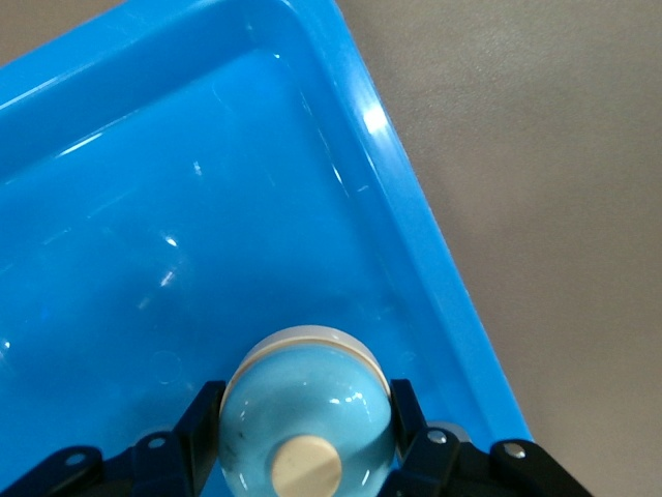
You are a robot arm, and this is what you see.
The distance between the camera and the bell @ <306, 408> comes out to twelve centimetres.
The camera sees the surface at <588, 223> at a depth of eighteen centimetres.
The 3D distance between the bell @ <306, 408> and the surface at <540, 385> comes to fourteen centimetres.
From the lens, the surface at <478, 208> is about eighteen centimetres away.
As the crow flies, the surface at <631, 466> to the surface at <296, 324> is eighteen centimetres.
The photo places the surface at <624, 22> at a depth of seventeen centimetres.
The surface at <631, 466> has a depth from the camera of twenty centimetres.
